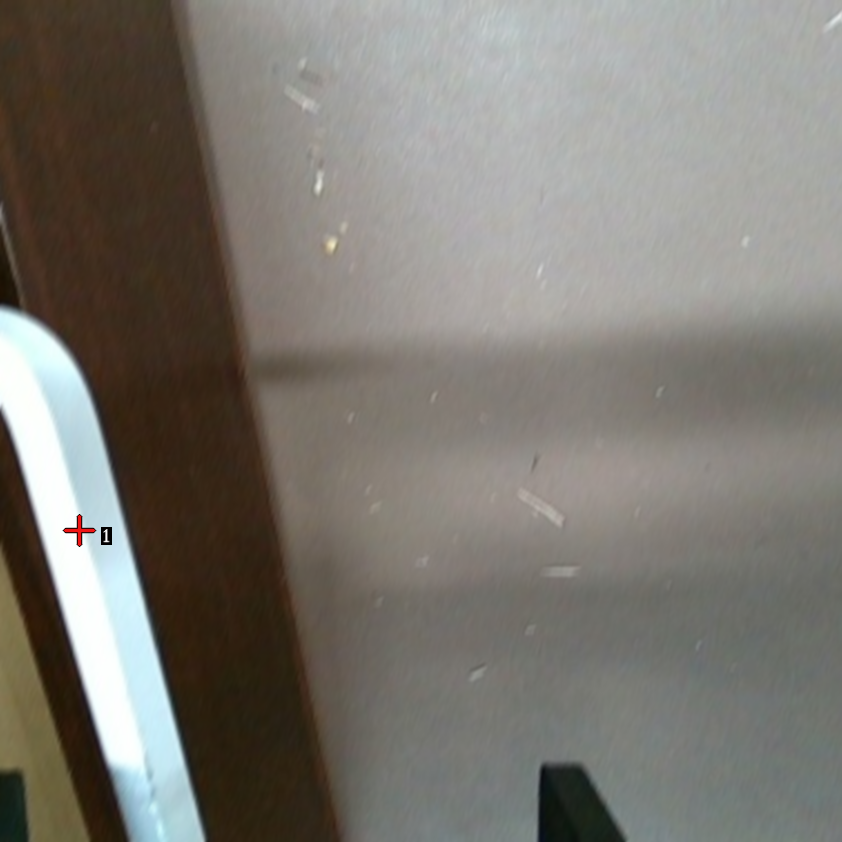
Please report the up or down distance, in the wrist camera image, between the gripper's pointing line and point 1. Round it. 0.06 meters up
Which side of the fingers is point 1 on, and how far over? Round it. 0.03 meters to the left
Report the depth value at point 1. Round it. approximately 0.13 meters
